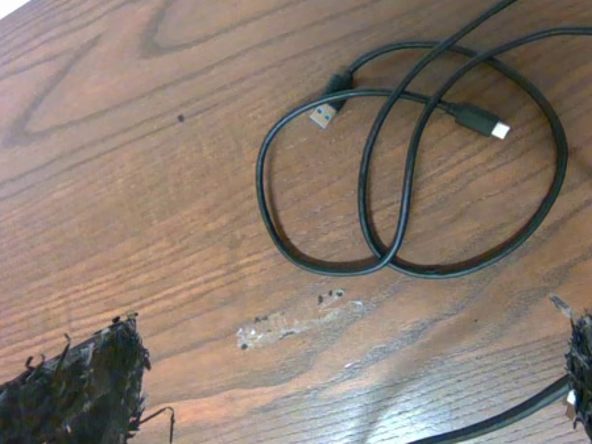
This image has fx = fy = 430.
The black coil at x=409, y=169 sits 6.1 inches from the gripper's fingertips.
